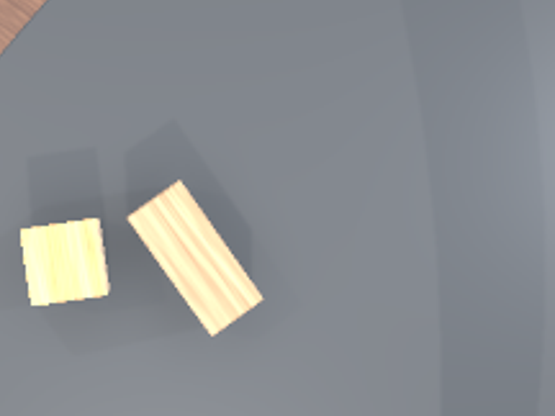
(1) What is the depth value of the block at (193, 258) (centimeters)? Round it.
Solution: 34 cm.
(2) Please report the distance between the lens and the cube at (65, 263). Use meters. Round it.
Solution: 0.33 m.
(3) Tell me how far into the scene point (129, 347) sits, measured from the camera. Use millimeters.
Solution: 369 mm.
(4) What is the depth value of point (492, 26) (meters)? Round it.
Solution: 0.43 m.
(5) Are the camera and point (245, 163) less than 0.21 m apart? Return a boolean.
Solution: False
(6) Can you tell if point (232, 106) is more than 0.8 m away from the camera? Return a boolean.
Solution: False
